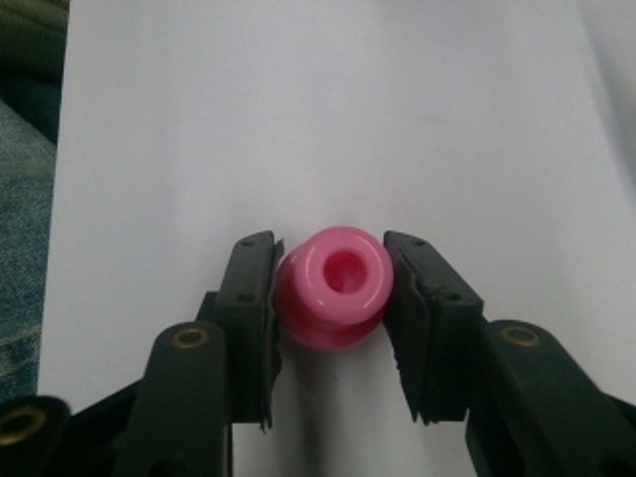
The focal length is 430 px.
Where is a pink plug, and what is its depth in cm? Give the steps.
Position in the image: (334, 273)
Opposite edges: (291, 332), (378, 245)
Apparent size = sqrt((378 - 291)**2 + (332 - 245)**2) = 123 px
Physical size ~ 2.4 cm
Depth = focal length * physical size / apparent size = 430 * 2.4 / 123 = 8.4 cm
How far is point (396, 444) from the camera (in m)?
0.104
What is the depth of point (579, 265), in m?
0.116
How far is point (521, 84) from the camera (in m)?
0.132
